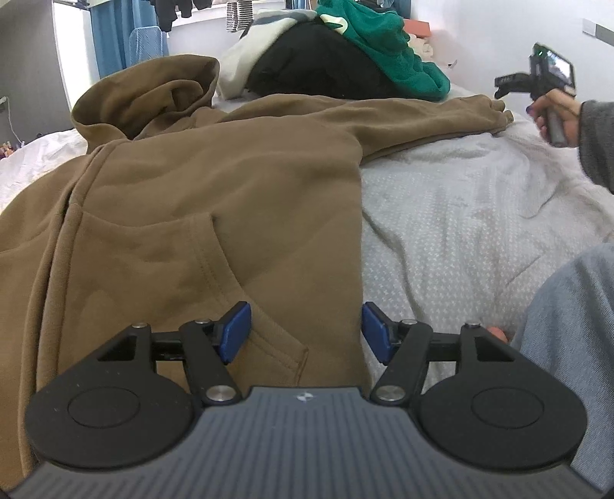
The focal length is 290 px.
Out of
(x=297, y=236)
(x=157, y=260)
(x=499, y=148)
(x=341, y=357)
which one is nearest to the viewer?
(x=341, y=357)

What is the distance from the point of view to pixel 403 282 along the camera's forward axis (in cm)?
21.0

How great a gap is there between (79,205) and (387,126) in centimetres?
39.4

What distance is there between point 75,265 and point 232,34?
245.5cm

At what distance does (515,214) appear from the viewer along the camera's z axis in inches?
10.18

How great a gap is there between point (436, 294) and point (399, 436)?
6.52 inches

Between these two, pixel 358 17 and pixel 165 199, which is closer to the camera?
pixel 165 199

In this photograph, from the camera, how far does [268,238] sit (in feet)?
0.692

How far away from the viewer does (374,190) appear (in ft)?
1.021

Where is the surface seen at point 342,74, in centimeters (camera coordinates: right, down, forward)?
(7.1, -36.4, 55.7)

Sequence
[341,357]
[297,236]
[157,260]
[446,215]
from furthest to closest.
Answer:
1. [446,215]
2. [297,236]
3. [157,260]
4. [341,357]

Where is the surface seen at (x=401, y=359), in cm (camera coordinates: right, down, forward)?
(2.6, 3.4, 7.5)

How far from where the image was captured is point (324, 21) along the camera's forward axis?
1.814 feet

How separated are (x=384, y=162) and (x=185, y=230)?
0.284 metres

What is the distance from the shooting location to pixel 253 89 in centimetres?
60.4

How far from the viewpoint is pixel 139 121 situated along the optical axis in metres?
0.451

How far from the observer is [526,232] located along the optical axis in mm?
234

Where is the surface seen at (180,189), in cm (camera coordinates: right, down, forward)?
(-11.4, -4.5, 23.3)

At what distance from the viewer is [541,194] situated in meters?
0.300

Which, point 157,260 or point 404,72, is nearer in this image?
point 157,260

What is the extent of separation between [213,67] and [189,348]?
2.128ft

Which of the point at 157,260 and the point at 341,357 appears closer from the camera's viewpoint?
the point at 341,357

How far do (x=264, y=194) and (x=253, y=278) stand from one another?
0.251 ft
